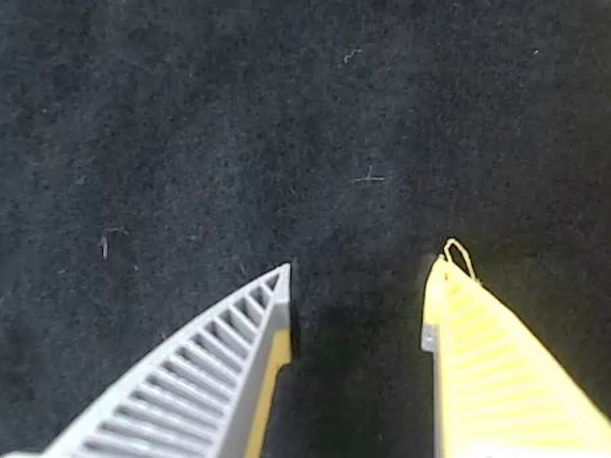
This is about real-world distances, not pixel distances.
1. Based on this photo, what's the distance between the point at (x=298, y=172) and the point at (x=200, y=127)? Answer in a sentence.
I'd say 1.0 in.
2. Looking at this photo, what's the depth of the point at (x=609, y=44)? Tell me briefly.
Approximately 5.4 in.
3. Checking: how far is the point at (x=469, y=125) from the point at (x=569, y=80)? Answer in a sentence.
They're about 1.0 in apart.
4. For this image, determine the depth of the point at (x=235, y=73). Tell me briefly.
Close to 5.6 in.
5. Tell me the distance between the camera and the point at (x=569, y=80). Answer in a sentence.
I'd estimate 5.4 in.
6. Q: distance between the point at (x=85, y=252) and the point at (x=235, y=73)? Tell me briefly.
Roughly 2.1 in in a straight line.
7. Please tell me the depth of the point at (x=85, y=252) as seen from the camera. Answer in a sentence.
I'd estimate 5.6 in.
